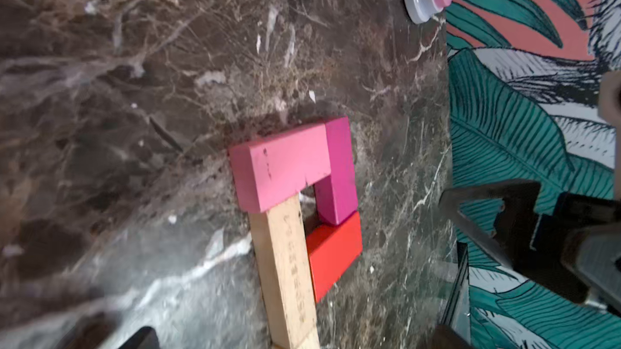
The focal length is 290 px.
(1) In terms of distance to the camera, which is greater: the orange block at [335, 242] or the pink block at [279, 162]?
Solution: the orange block
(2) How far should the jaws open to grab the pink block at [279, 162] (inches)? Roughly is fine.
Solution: around 1 in
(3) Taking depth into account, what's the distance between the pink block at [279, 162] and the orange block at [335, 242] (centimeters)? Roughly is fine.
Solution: around 7 cm
